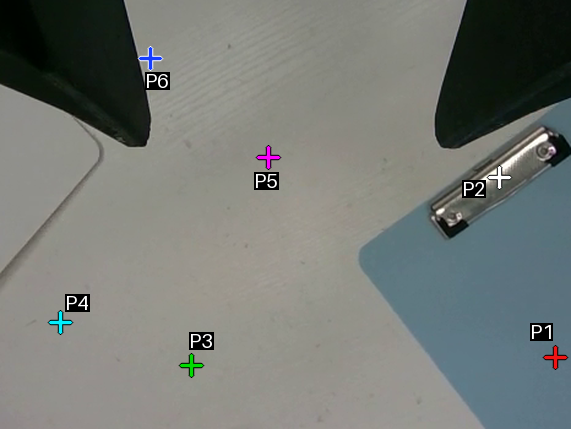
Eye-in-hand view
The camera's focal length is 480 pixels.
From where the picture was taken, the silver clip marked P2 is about 13 inches away.
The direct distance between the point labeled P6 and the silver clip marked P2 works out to 10 inches.
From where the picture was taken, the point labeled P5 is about 14 inches away.
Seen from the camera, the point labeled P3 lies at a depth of 15 inches.
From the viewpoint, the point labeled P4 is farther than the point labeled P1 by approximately 2 inches.
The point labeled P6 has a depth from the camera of 14 inches.
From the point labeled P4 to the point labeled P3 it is 5 inches.
